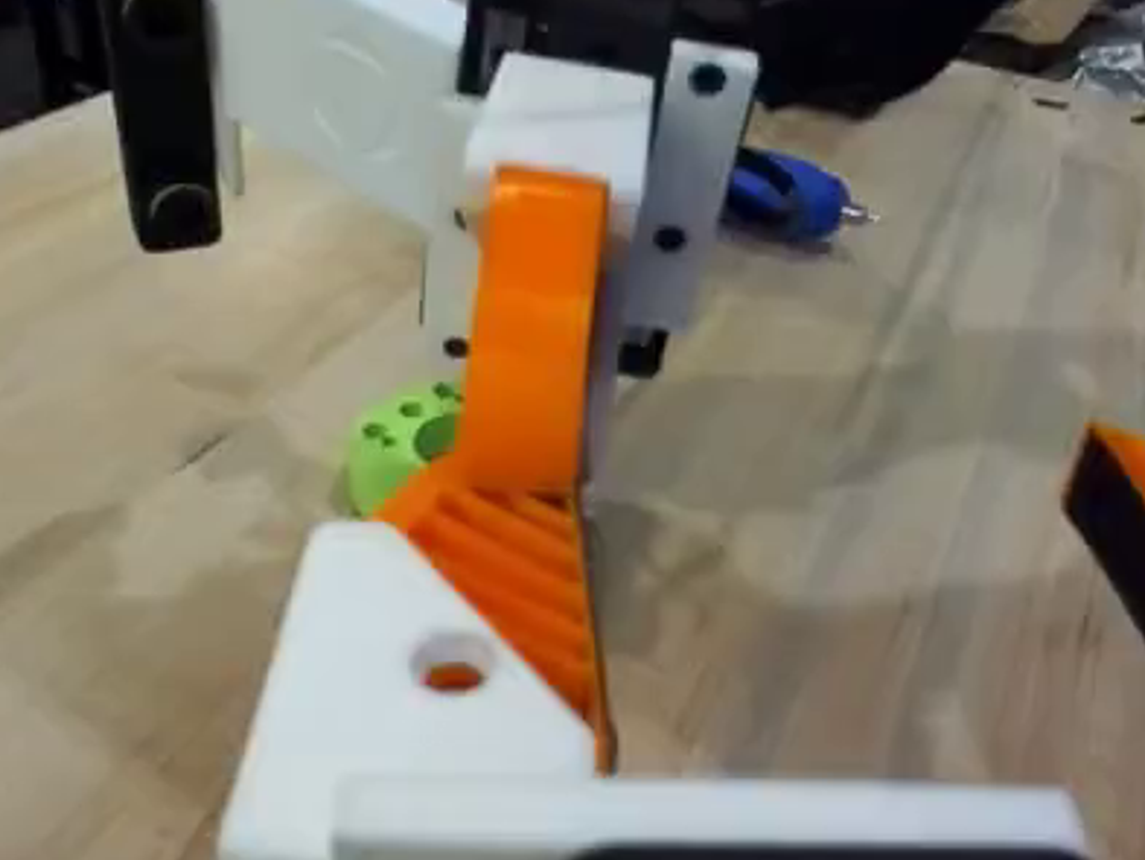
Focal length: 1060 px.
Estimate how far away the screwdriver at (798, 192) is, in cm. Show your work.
Real size: about 4.6 cm
Edge pixels: (782, 240), (809, 160)
Size in the image = sqrt((809 - 782)^2 + (240 - 160)^2) = 84 px
Distance = focal length * real size / size in the image = 1060 * 4.6 / 84 = 58.0 cm
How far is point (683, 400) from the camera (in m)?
0.48
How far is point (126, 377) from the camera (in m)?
0.47
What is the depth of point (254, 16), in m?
0.27
